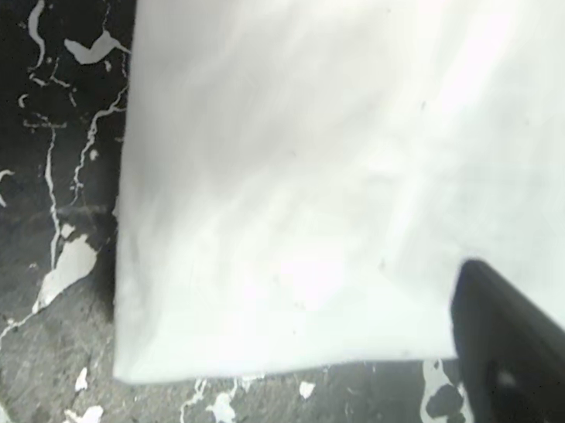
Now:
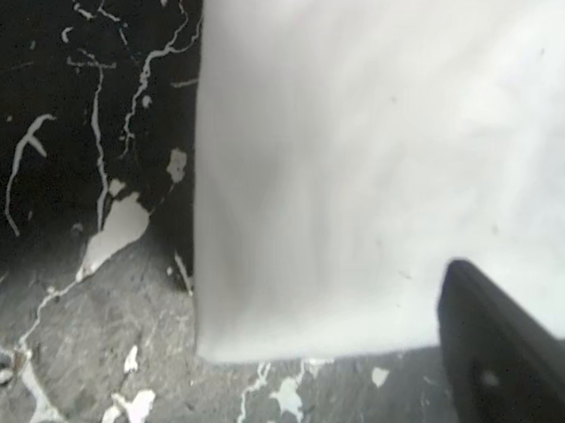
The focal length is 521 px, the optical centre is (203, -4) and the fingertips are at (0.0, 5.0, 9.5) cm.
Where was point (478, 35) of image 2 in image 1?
[372, 93]
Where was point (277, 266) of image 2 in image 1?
[184, 301]
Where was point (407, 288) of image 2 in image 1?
[301, 317]
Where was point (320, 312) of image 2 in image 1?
[225, 339]
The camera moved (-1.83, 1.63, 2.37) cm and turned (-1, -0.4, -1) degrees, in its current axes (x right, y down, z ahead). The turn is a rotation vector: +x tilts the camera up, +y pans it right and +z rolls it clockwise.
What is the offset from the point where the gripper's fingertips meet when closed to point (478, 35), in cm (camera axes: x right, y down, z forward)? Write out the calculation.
Match in image 1: (372, 93)
Lens distortion: small
Corrected for the turn = (372, 93) rotated by (1, 0.4, 1) degrees = (374, 87)
Disparity in x = 374 - 478 = -104 px
Pixels from centre = 374 - 203 = 171 px
Depth = (focal length * move right - pixels from centre * move ahead) / disparity = (521 * (-1.83) - 171 * 2.37) / (-104) = (-953.43 - 405.27) / (-104) = -1358.7 / (-104) = 13.1 cm
Right of the camera = (x - centre x) * depth / focal length = (478 - 203) * 13.1 / 521 = 6.9 cm
Down from the camera = (y - centre y) * depth / focal length = (35 - (-4)) * 13.1 / 521 = 1.0 cm
Offset = (right, down, depth) - fingertips = (6.9, 1.0, 13.1) - (0.0, 5.0, 9.5) = (6.9, -4.0, 3.6) cm
Between the fingers? no
